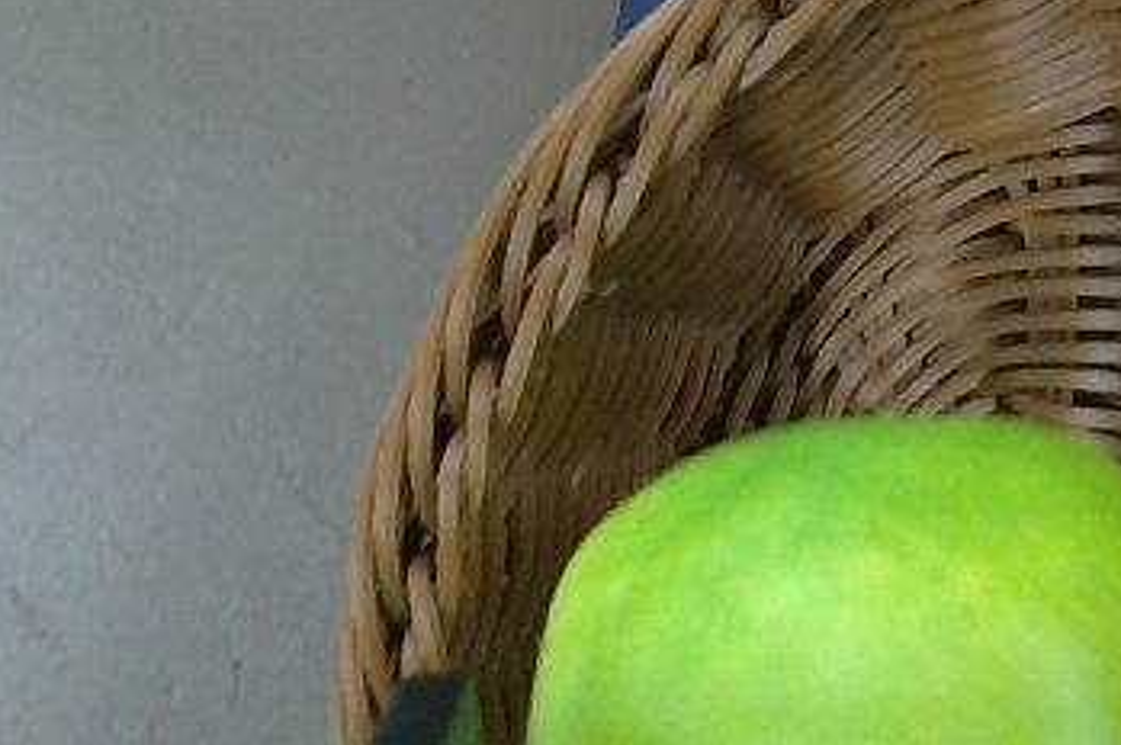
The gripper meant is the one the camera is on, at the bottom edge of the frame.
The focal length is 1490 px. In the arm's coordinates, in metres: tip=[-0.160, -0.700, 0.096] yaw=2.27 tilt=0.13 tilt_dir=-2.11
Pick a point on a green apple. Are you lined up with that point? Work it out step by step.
Green apple: pixel (868, 675)
Spot straight below the gripper: (850, 703)
Gap right in the picture: about 0.002 m
Gap up in the picture: about 0.004 m
Picture right, in the arm's axes = (cos(yaw), sin(yaw)) = (cos(2.27), sin(2.27)) = (-0.644, 0.765)
Picture up, in the arm's axes = (-sin(yaw), cos(yaw)) = (-0.765, -0.644)
Move = gap right * picture right + gap up * picture up = 0.002 * (-0.644, 0.765) + 0.004 * (-0.765, -0.644) = (-0.004, -0.001) m
New position = tip + move = (-0.160, -0.700) + (-0.004, -0.001) = (-0.164, -0.701) m
Distance to move = sqrt((-0.004)^2 + (-0.001)^2) = 0.004 m
Lined up (within 0.02 m)? 0.004 < 0.02, so yes
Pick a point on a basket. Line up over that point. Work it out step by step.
Basket: pixel (1068, 123)
Spot straight below the gripper: (850, 703)
Gap right in the picture: about 0.037 m
Gap up in the picture: about 0.067 m
Picture right, in the arm's axes = (cos(yaw), sin(yaw)) = (cos(2.27), sin(2.27)) = (-0.644, 0.765)
Picture up, in the arm's axes = (-sin(yaw), cos(yaw)) = (-0.765, -0.644)
Move = gap right * picture right + gap up * picture up = 0.037 * (-0.644, 0.765) + 0.067 * (-0.765, -0.644) = (-0.075, -0.015) m
New position = tip + move = (-0.160, -0.700) + (-0.075, -0.015) = (-0.235, -0.715) m
Distance to move = sqrt((-0.075)^2 + (-0.015)^2) = 0.076 m
Already lined up (within 0.02 m)? 0.076 >= 0.02, so no
